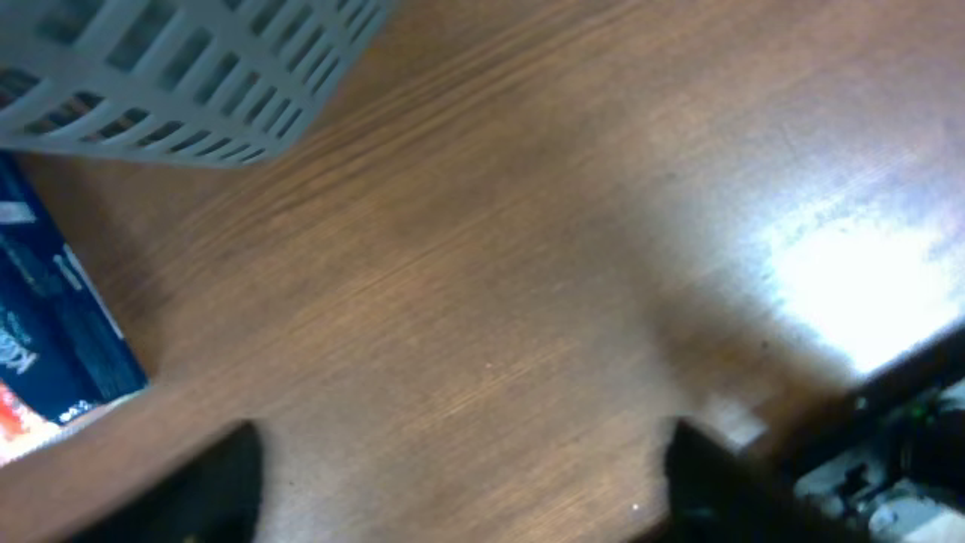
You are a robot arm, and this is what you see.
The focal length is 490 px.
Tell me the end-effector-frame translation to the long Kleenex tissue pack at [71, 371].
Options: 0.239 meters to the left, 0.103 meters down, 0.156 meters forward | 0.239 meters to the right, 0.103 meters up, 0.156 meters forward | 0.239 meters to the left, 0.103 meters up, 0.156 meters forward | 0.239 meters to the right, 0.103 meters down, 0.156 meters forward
0.239 meters to the left, 0.103 meters down, 0.156 meters forward
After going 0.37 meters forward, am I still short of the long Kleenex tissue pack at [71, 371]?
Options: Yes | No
No
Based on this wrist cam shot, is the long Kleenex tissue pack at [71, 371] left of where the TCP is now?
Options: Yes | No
Yes
